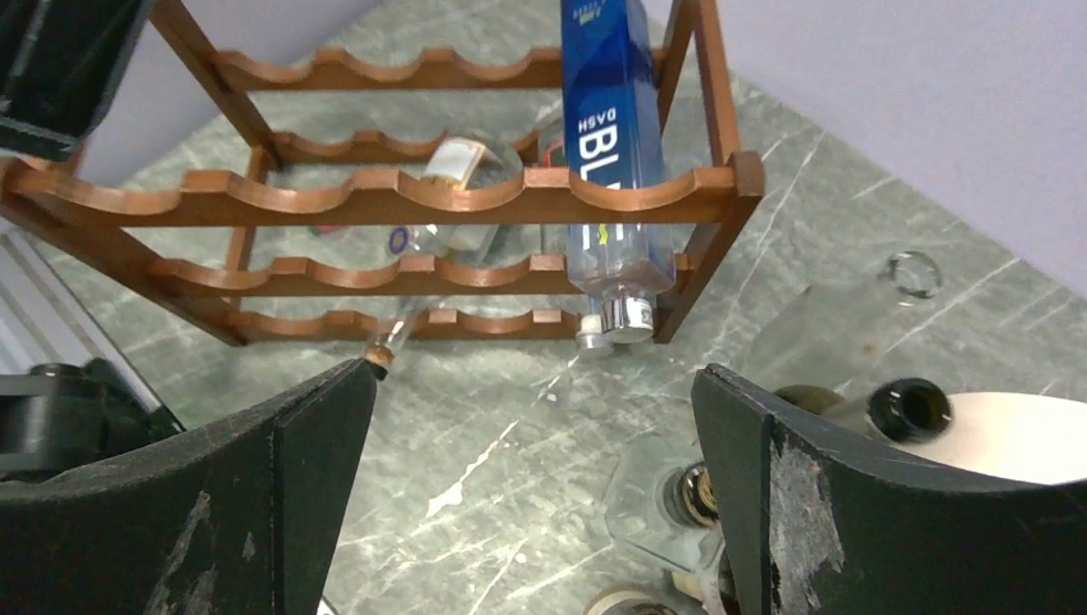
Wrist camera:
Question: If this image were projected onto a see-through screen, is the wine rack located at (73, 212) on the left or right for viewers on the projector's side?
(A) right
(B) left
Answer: B

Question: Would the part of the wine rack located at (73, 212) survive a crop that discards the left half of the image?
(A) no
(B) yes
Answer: A

